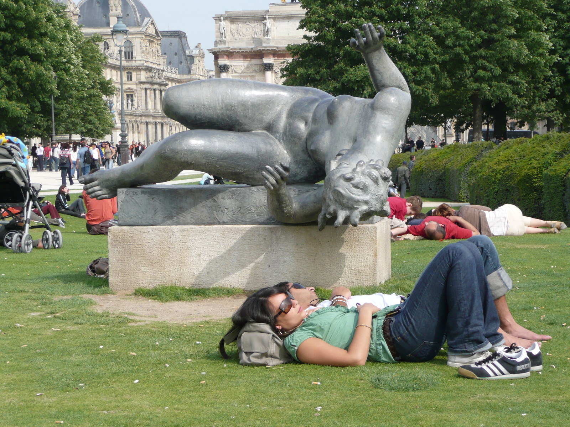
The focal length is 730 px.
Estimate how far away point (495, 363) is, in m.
3.70
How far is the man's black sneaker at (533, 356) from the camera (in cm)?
377.9
